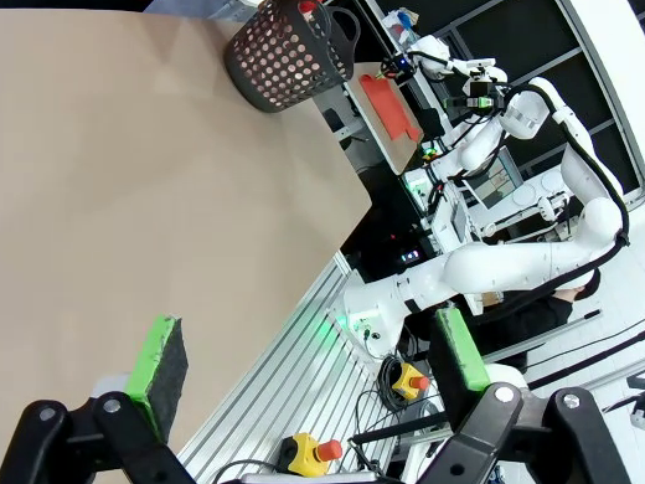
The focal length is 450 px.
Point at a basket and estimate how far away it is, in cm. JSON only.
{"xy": [283, 53], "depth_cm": 83.0}
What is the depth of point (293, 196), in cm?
90.8
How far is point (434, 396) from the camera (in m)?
1.185
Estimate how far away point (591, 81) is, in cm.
407.6
